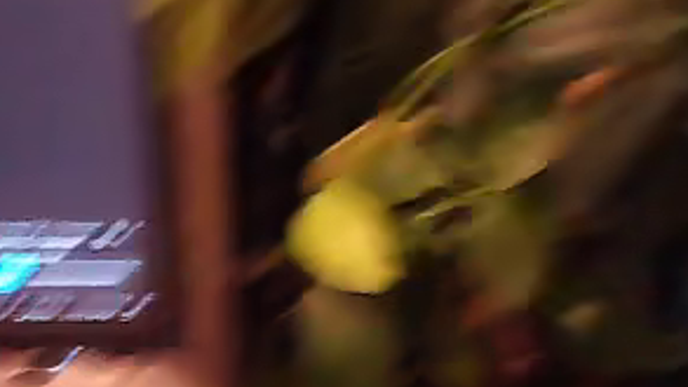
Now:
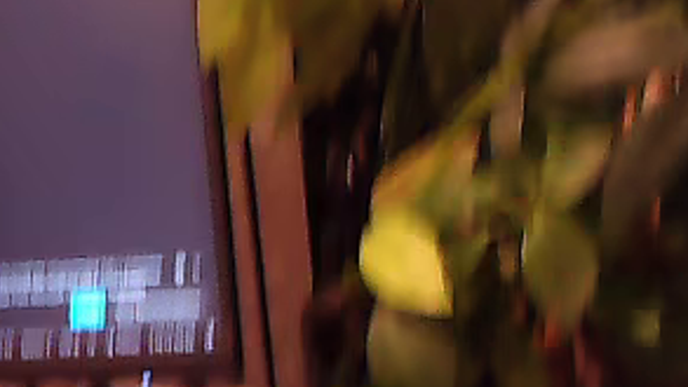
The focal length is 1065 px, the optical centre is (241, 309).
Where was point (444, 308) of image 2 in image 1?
[382, 287]
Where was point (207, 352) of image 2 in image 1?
[130, 322]
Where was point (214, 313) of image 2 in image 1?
[143, 281]
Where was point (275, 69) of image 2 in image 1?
[214, 21]
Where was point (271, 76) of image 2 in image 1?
[209, 28]
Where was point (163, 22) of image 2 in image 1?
out of view
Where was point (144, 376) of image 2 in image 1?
[65, 346]
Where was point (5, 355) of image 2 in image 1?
out of view
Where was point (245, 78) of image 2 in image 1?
[182, 32]
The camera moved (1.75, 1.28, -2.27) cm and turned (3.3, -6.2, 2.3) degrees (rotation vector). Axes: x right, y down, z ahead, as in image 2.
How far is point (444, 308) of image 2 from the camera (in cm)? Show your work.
In image 1: (382, 287)
Lens distortion: small
With the camera's turn undone = (382, 287) rotated by (-3.3, 6.2, -2.3) degrees = (502, 340)
Parallax in x = 502 − 444 = 58 px
Pixels from centre = 502 − 241 = 261 px
Depth = (focal length × move right − pixels from centre × move ahead) ÷ parallax = (1065 × 1.75 − 261 × (-2.27)) ÷ 58 = (1863.75 − (-592.47)) ÷ 58 = 2456.22 ÷ 58 = 42.3 cm
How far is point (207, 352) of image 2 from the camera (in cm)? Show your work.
In image 1: (130, 322)
Lens distortion: small
With the camera's turn undone = (130, 322) rotated by (-3.3, 6.2, -2.3) degrees = (247, 385)
Parallax in x = 247 − 207 = 40 px
Pixels from centre = 247 − 241 = 6 px
Depth = (focal length × move right − pixels from centre × move ahead) ÷ parallax = (1065 × 1.75 − 6 × (-2.27)) ÷ 40 = (1863.75 − (-13.62)) ÷ 40 = 1877.37 ÷ 40 = 46.9 cm
